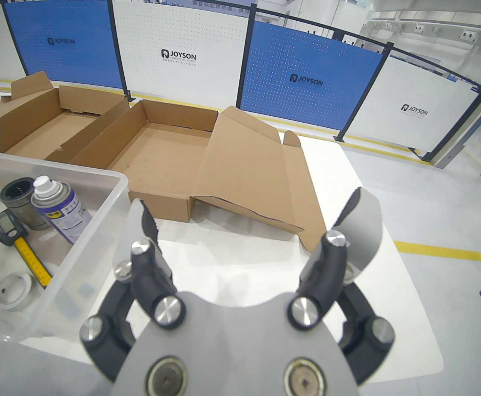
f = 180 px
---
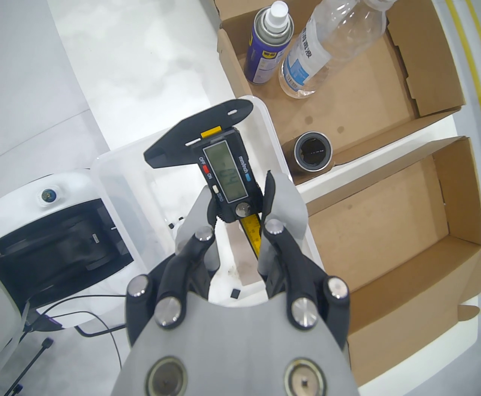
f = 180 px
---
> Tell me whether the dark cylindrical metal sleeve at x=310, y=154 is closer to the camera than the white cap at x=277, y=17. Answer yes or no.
no
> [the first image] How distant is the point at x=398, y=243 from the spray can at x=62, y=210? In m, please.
1.921m
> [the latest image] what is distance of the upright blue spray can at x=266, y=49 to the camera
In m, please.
0.189m
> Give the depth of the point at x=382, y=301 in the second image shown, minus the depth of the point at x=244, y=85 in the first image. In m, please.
-1.872m
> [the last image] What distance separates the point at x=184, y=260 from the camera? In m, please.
0.075m
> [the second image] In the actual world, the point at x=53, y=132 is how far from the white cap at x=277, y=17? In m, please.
1.277m
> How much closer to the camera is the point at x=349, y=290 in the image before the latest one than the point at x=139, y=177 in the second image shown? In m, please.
0.196m
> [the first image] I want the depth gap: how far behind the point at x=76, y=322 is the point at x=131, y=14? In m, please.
1.536m
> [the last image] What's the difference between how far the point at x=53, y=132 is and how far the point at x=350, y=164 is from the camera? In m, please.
0.589m
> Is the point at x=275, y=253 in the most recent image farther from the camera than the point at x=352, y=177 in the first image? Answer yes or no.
no
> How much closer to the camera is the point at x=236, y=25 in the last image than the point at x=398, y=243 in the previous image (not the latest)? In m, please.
1.151m
